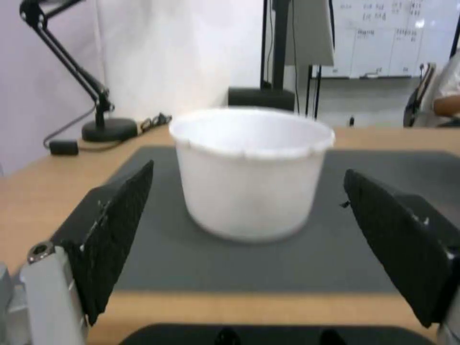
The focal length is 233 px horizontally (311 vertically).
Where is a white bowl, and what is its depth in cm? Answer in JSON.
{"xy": [251, 173], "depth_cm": 26.1}
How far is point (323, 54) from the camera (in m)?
1.744
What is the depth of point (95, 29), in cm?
75.2
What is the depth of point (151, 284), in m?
0.245
